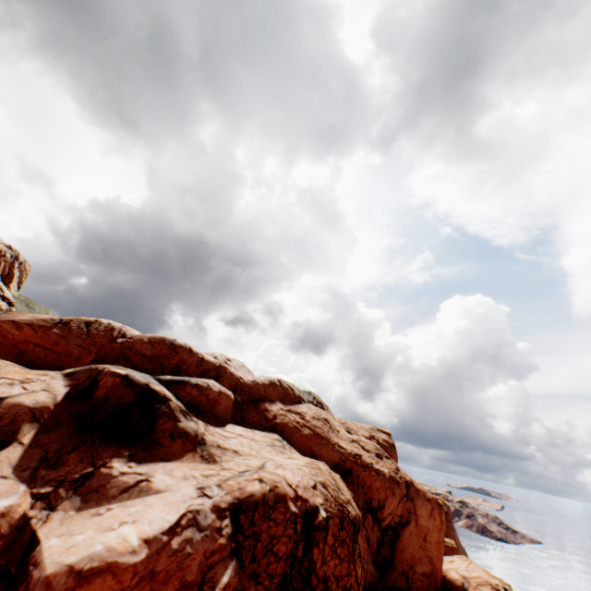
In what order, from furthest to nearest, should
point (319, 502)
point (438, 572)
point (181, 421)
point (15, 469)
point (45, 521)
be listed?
point (438, 572) → point (181, 421) → point (319, 502) → point (15, 469) → point (45, 521)

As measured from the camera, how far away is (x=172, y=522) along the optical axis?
40.5 ft

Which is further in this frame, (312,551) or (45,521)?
(312,551)

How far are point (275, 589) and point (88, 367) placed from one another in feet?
60.3

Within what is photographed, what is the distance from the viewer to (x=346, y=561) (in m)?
15.4

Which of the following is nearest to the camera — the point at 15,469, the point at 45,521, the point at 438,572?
the point at 45,521

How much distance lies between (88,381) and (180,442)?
7.88 metres

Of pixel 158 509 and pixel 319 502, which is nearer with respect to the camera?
pixel 158 509

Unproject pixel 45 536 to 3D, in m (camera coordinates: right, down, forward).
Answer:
(-9.85, 9.53, 11.66)

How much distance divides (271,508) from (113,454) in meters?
9.24

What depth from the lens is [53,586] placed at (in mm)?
9391

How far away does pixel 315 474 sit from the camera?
61.5 feet

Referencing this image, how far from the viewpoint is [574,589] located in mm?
77062

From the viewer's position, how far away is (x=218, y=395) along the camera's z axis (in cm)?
2538

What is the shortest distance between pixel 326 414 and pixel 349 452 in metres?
5.46

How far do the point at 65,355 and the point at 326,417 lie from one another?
25.4 meters

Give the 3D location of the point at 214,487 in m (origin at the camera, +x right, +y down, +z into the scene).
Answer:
(-4.26, 10.10, 15.57)

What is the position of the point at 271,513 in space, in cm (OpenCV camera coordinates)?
(-120, 1069, 1447)

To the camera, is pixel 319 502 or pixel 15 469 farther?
pixel 319 502

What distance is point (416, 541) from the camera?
28.9 metres

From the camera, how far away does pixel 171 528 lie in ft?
39.3

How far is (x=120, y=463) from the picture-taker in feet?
52.7

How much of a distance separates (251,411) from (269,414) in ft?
5.82
